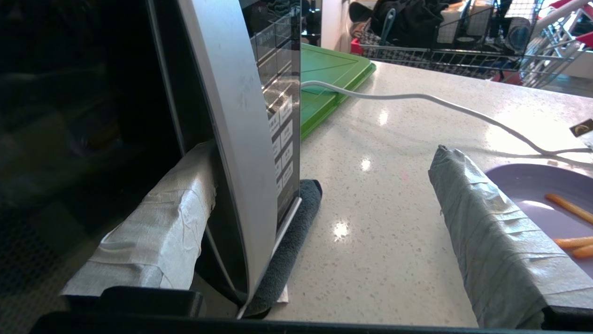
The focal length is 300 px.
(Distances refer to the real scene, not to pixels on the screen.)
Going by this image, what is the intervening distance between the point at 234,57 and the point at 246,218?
64 mm

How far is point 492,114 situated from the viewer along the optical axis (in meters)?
0.513

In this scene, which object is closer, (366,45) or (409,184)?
(409,184)

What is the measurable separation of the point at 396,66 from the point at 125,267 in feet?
2.221

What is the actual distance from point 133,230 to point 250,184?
4.9 cm

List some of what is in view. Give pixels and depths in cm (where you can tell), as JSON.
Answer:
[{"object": "curved silver handle band", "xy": [231, 139]}, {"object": "dark rolled cloth", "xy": [297, 219], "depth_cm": 30.6}, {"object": "green board", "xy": [329, 79], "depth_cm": 55.9}, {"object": "white cable", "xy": [419, 96]}]

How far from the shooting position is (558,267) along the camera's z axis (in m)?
0.074

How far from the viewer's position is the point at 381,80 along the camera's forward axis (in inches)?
23.46

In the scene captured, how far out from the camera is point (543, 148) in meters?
0.443

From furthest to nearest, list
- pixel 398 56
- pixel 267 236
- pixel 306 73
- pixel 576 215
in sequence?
1. pixel 398 56
2. pixel 306 73
3. pixel 576 215
4. pixel 267 236

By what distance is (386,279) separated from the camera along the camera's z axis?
11.07 inches

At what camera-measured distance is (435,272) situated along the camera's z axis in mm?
286

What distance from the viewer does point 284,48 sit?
0.180 metres

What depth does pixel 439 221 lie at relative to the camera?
1.101 ft

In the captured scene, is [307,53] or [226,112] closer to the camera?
[226,112]

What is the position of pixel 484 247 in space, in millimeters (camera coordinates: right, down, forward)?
(56, 24, 89)

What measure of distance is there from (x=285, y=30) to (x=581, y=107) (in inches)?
24.92

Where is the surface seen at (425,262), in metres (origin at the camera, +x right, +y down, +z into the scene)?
(0.126, 0.094, 0.295)
